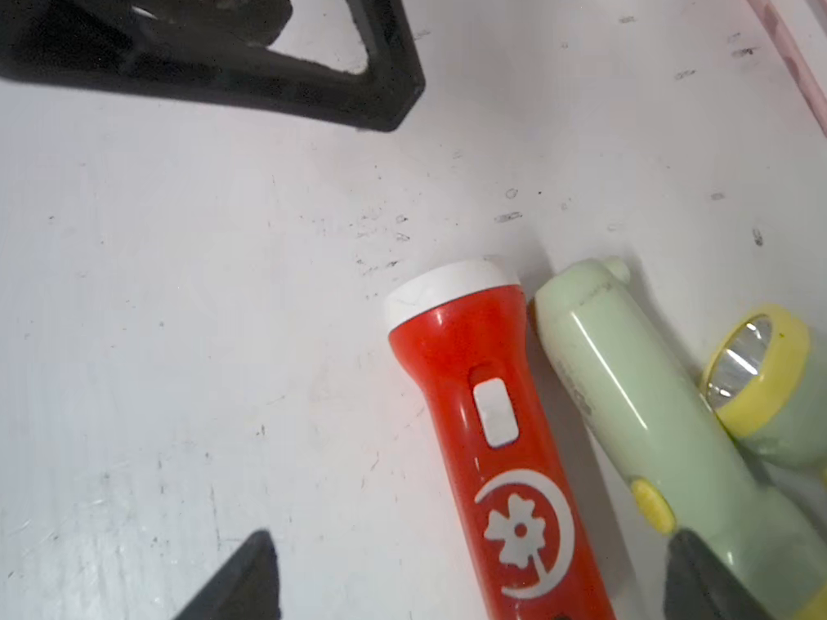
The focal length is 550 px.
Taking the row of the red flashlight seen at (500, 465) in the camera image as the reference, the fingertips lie below it.
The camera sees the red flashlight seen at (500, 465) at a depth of 164 mm.
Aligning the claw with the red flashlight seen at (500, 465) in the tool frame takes 7 mm right and 40 mm down.
